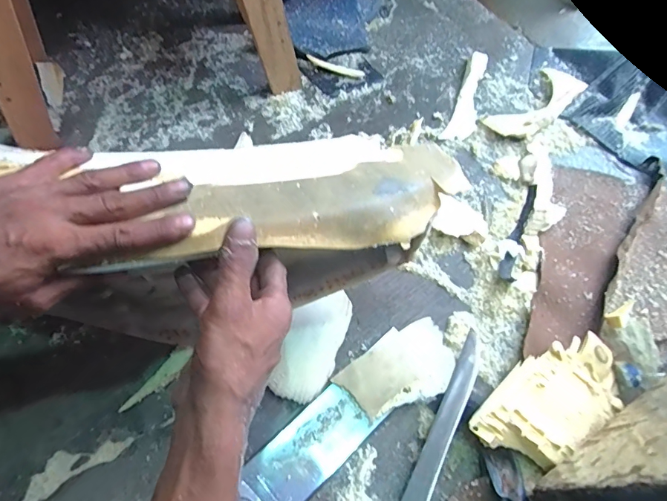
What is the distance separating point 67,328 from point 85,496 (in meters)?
0.200

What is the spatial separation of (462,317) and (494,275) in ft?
0.269

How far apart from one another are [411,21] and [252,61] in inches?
13.04

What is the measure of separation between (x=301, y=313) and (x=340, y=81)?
45.0 centimetres

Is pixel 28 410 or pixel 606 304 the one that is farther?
pixel 606 304

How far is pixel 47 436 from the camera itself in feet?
1.624

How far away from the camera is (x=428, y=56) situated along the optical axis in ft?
2.697

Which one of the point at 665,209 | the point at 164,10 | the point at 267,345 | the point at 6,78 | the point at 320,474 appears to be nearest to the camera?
the point at 267,345

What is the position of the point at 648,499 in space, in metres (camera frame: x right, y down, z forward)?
(0.222, 0.176, 0.302)

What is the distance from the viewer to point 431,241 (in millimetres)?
636

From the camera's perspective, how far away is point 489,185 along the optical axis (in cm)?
68.7

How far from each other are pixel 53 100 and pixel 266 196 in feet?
1.922

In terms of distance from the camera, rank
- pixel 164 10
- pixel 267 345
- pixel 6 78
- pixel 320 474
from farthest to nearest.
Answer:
pixel 164 10
pixel 6 78
pixel 320 474
pixel 267 345

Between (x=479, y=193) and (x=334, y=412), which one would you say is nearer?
(x=334, y=412)

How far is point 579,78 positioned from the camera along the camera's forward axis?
31.24 inches

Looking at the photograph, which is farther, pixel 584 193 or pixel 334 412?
pixel 584 193

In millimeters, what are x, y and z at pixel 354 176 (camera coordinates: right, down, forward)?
(19, -68, 392)

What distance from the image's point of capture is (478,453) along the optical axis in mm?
509

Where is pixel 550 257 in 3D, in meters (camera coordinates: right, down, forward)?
(0.316, 0.010, 0.621)

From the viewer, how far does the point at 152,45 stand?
794 mm

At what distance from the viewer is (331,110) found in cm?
74.9

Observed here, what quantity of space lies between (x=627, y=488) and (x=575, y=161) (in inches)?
21.43

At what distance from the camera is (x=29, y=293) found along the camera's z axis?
11.15 inches
